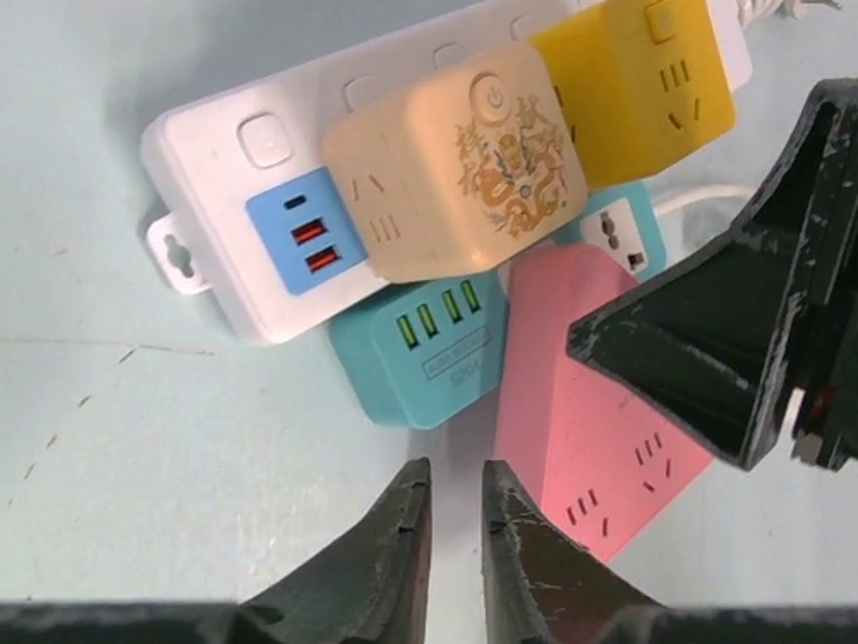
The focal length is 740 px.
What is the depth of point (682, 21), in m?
0.259
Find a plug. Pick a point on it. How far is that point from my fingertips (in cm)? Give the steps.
Where the fingertips would meet: at (454, 483), depth ~ 14.9 cm
Plug: at (453, 165), depth ~ 20.7 cm
Forward = object depth - fingertip depth = 20.7 - 14.9 = 5.8 cm
Right of the fingertips ~ -0.1 cm
Down from the fingertips ~ -8.1 cm
Distance = sqrt(forward**2 + right**2 + down**2) = sqrt(5.8**2 + (-0.1)**2 + (-8.1)**2) = 10.0 cm
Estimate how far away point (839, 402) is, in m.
0.188
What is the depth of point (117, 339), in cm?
24.0
